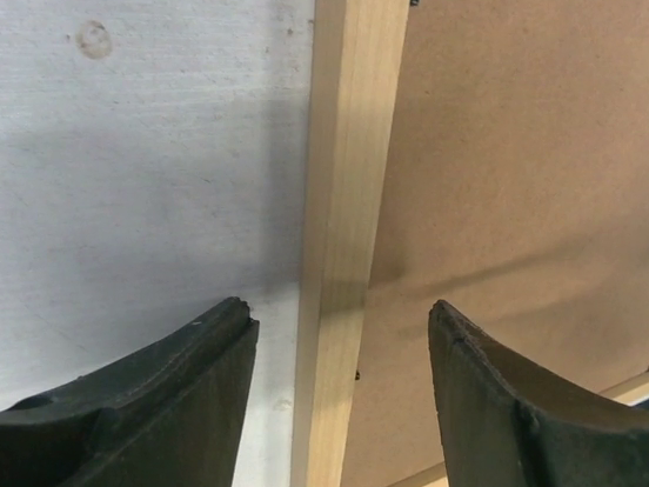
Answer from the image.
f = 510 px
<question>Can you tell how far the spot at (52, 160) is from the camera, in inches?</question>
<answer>4 inches</answer>
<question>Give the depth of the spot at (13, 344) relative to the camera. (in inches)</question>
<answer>5 inches</answer>
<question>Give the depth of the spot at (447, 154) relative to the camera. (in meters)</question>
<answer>0.15 meters</answer>
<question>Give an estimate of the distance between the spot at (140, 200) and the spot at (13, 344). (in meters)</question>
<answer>0.05 meters</answer>
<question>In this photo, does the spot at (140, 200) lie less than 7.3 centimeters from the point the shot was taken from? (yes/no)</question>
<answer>no</answer>
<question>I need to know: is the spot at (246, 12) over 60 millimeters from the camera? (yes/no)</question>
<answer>yes</answer>
